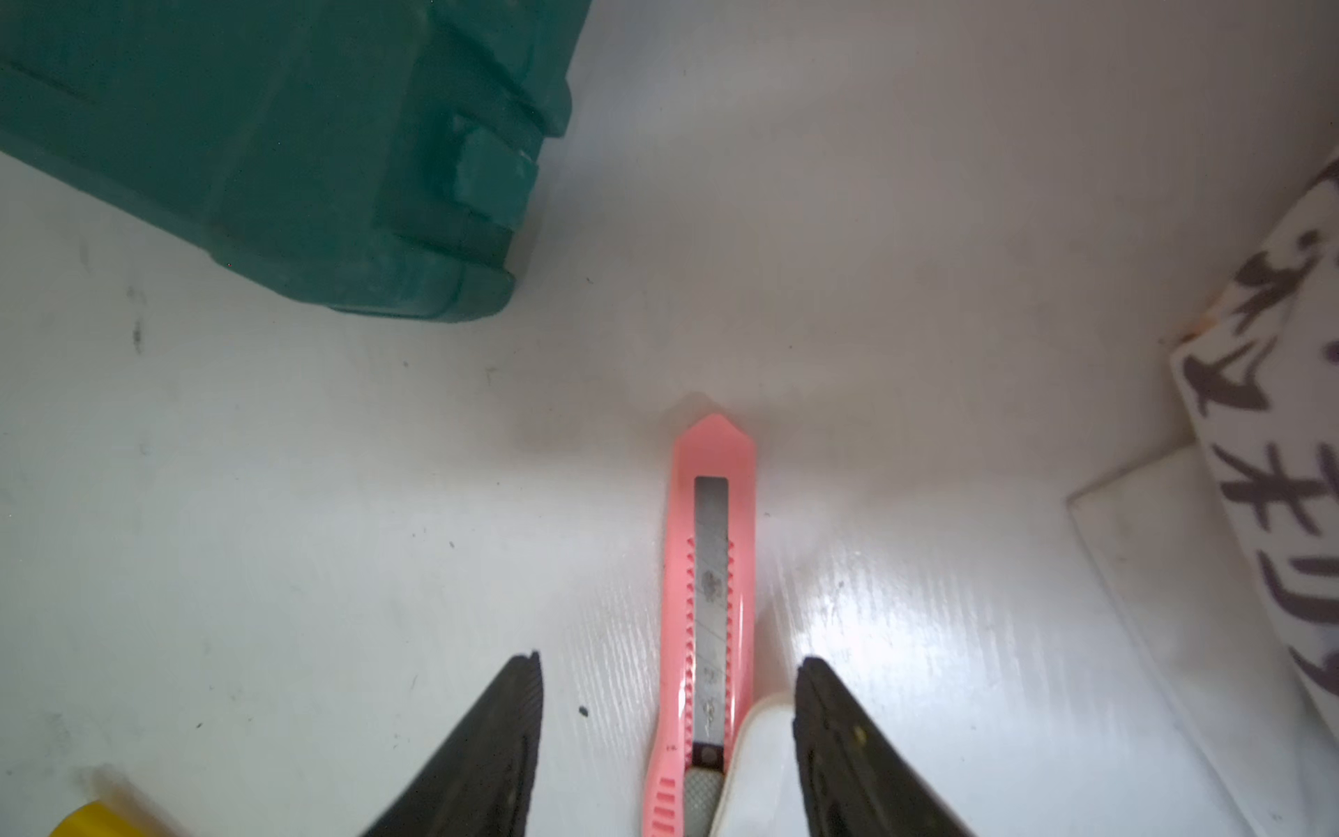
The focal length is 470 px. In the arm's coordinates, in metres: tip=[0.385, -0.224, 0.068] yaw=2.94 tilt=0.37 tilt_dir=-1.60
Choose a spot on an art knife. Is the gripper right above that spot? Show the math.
Art knife: at (714, 581)
Going straight down, the gripper lands at: (678, 577)
Error right in the picture ≈ 0.010 m
Error up in the picture ≈ -0.001 m
Picture right, in the arm's axes = (cos(yaw), sin(yaw)) = (cos(2.94), sin(2.94)) = (-0.980, 0.200)
Picture up, in the arm's axes = (-sin(yaw), cos(yaw)) = (-0.200, -0.980)
Move = error right * picture right + error up * picture up = 0.010 * (-0.980, 0.200) + (-0.001) * (-0.200, -0.980) = (-0.010, 0.003) m
Target = tip + move = (0.385, -0.224) + (-0.010, 0.003) = (0.375, -0.221) m
Length of the move = sqrt((-0.010)^2 + 0.003^2) = 0.010 m
Lined up (within 0.02 m)? 0.010 < 0.02, so yes
